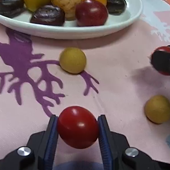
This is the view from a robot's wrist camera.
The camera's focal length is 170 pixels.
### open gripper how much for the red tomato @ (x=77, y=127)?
2.6 cm.

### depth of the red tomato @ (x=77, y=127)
10.3 cm.

